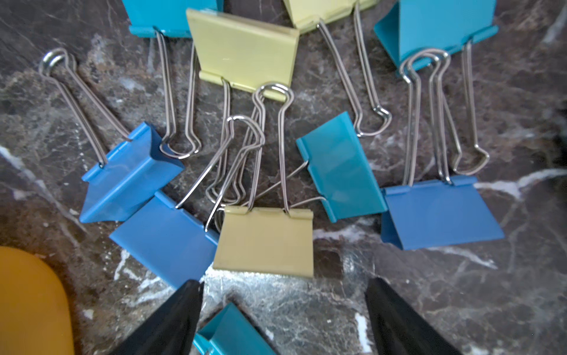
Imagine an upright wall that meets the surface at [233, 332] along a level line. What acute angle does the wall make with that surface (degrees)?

17

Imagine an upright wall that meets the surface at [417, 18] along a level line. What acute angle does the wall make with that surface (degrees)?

61

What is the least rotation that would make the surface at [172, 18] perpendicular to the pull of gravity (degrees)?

38

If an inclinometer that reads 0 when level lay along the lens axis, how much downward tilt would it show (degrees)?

86

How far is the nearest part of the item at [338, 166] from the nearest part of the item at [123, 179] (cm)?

6.7

